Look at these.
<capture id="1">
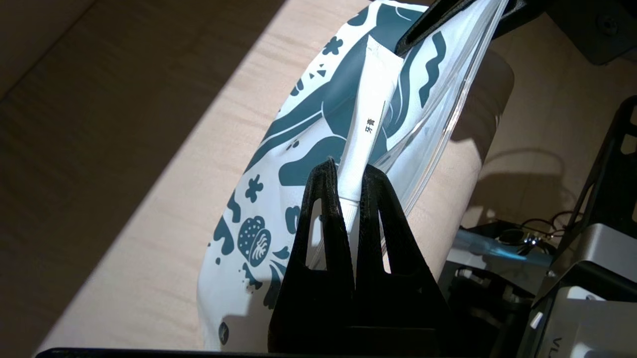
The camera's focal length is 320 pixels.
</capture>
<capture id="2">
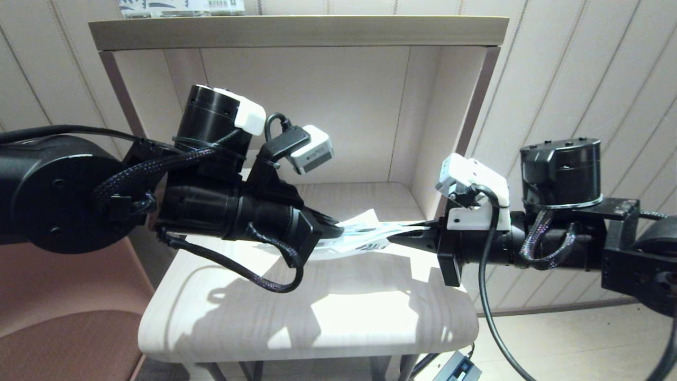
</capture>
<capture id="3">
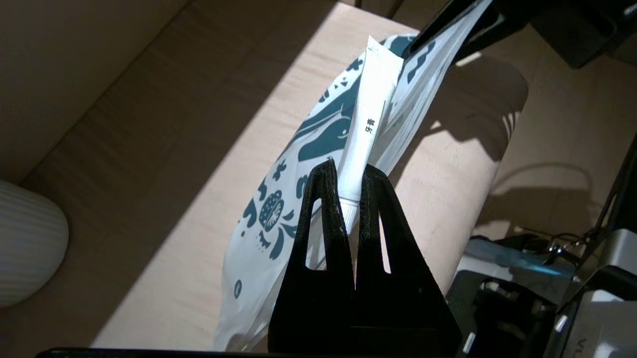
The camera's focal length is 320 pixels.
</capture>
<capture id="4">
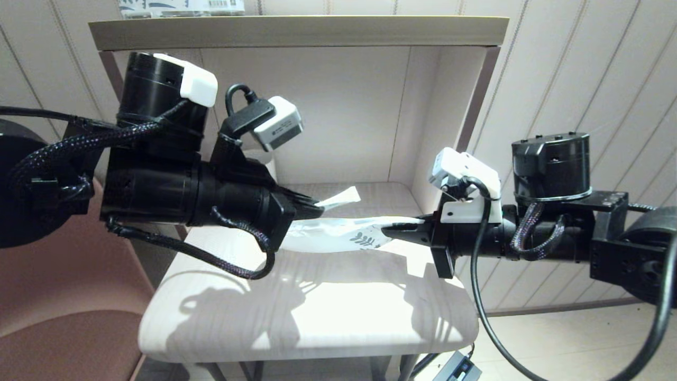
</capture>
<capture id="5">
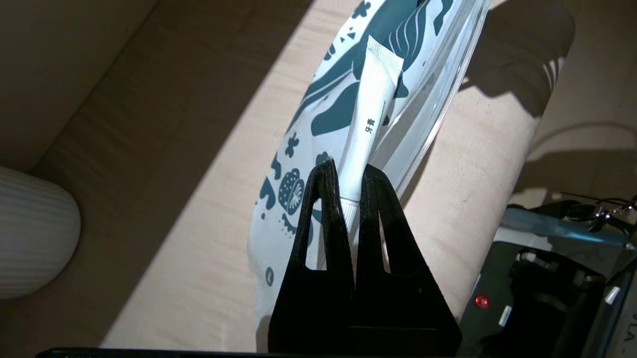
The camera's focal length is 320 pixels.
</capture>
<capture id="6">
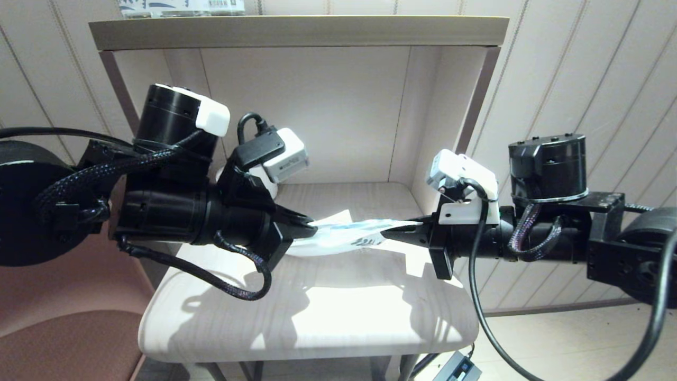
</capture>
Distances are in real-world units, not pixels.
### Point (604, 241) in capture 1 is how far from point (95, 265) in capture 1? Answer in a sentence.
Point (604, 241) in capture 1 lies at a distance from point (95, 265) in capture 1 of about 51.4 centimeters.

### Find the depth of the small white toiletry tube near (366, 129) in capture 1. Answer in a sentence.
The range from the camera to the small white toiletry tube near (366, 129) in capture 1 is 11.7 centimeters.

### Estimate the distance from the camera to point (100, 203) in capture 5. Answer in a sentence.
The distance from the camera to point (100, 203) in capture 5 is 26.0 centimeters.

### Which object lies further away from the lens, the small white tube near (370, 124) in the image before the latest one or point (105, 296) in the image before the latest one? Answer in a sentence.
Seen from the camera, of the small white tube near (370, 124) in the image before the latest one and point (105, 296) in the image before the latest one the further one is point (105, 296) in the image before the latest one.

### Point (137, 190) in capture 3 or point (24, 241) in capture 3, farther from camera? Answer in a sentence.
As for point (137, 190) in capture 3 and point (24, 241) in capture 3, the farther away is point (137, 190) in capture 3.

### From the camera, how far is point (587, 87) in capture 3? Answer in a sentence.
Along the camera's viewing axis, point (587, 87) in capture 3 is 114.0 centimeters out.

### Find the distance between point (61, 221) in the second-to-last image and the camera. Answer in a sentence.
From the lens, point (61, 221) in the second-to-last image is about 23.8 centimeters away.

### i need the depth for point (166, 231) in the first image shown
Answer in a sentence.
The photo places point (166, 231) in the first image shown at a depth of 22.2 centimeters.

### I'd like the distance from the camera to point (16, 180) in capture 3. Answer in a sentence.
The range from the camera to point (16, 180) in capture 3 is 27.8 centimeters.

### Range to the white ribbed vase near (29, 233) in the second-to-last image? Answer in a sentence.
The white ribbed vase near (29, 233) in the second-to-last image sits 21.5 centimeters from the camera.

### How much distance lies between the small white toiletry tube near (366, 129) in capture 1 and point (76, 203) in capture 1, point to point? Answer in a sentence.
Measured in 3D, the distance from the small white toiletry tube near (366, 129) in capture 1 to point (76, 203) in capture 1 is 22.1 centimeters.

